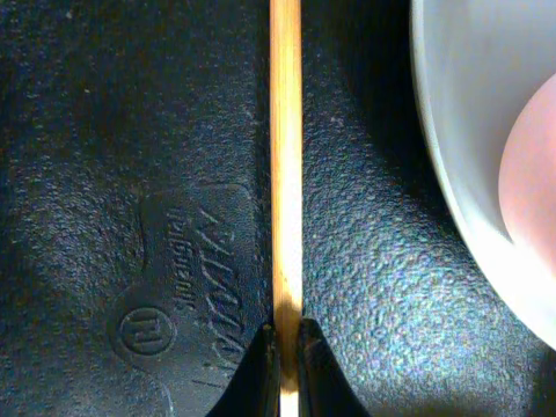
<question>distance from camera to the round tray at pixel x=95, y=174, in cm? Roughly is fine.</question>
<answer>9 centimetres or so.</answer>
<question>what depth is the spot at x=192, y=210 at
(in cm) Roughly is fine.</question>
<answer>It's 9 centimetres away.</answer>
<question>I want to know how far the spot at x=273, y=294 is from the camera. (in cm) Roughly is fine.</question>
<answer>10 centimetres, roughly.</answer>
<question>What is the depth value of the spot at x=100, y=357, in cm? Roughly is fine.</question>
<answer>The camera is 10 centimetres from the spot at x=100, y=357.</answer>
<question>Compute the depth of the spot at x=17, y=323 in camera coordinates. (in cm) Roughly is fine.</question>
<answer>That's 10 centimetres.</answer>
